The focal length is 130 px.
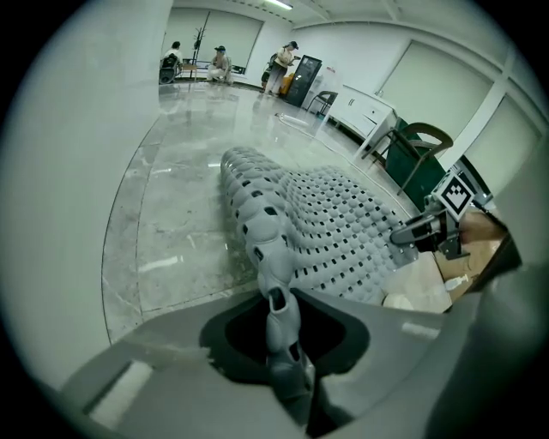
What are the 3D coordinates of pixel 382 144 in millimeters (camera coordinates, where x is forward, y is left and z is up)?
(1609, -1746, 1297)

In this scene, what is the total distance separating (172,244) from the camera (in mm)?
149

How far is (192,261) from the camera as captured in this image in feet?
0.488

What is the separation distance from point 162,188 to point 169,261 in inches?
5.70

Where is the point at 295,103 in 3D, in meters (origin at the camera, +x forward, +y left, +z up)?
(1.998, -0.352, 2.342)

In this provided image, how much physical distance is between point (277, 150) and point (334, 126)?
7.916ft

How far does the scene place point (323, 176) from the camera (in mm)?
292

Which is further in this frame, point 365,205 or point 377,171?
point 377,171

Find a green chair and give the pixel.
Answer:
(416, 155)

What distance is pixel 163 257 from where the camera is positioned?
0.443ft

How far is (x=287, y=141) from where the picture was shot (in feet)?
1.672

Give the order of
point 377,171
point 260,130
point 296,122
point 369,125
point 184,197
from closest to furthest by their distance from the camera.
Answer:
point 184,197 → point 260,130 → point 296,122 → point 377,171 → point 369,125

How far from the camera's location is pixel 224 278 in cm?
15.3

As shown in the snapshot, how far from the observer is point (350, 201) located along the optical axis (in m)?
0.233

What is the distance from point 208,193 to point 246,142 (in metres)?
0.263

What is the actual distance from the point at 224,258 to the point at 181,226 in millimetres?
83

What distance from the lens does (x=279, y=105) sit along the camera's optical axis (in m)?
1.355

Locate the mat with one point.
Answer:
(334, 232)

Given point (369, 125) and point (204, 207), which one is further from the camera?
point (369, 125)
